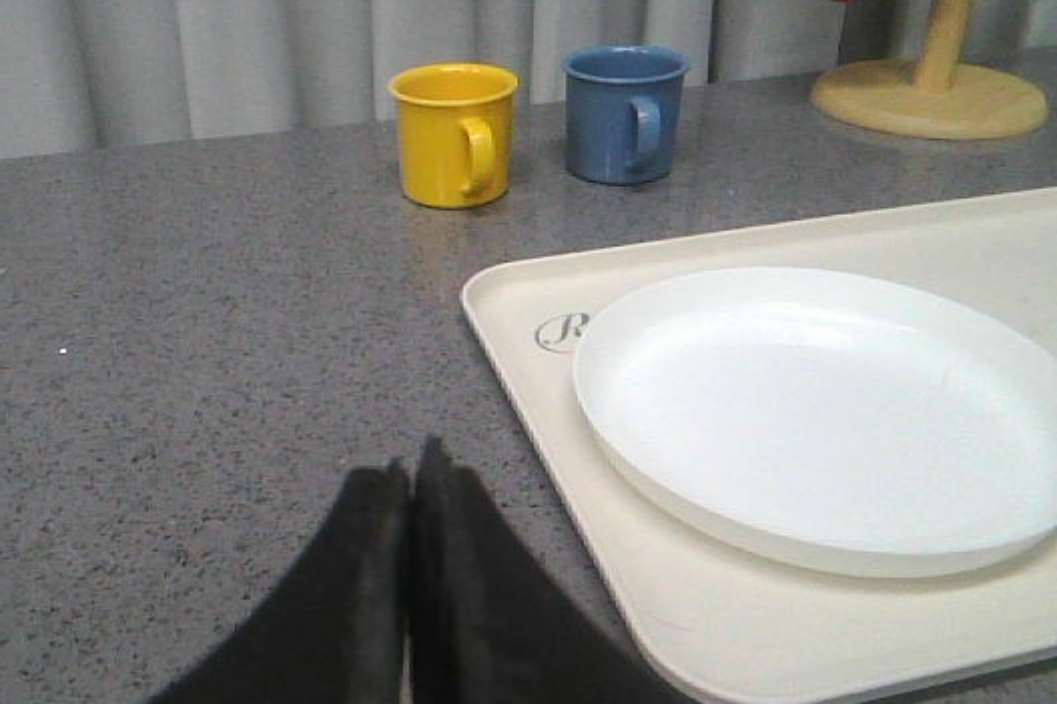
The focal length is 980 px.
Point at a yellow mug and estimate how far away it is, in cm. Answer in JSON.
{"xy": [452, 103], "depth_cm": 55.1}
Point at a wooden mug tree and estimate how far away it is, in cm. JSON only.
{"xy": [933, 97], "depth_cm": 70.1}
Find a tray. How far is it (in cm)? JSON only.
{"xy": [761, 638], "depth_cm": 29.8}
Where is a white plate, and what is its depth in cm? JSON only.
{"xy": [831, 420], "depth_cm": 38.6}
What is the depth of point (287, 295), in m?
0.502
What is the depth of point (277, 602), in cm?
8.3
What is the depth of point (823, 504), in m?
0.345
